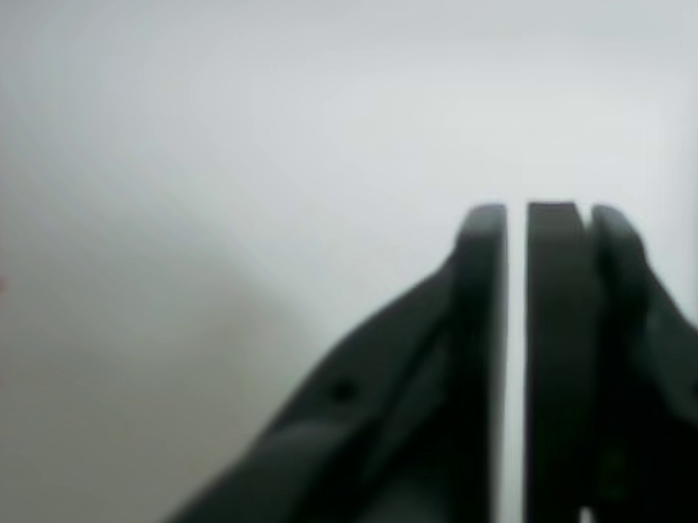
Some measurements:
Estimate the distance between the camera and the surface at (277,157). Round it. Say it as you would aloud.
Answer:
thirty-three centimetres
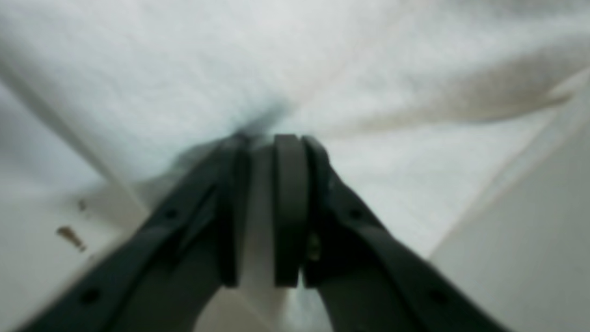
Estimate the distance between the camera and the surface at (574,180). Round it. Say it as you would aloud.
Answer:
fifteen centimetres
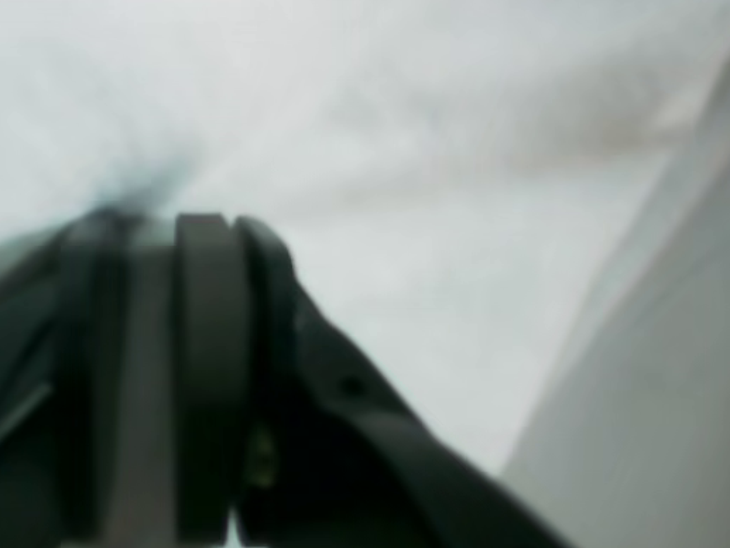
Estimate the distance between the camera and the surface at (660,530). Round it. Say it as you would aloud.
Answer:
sixteen centimetres
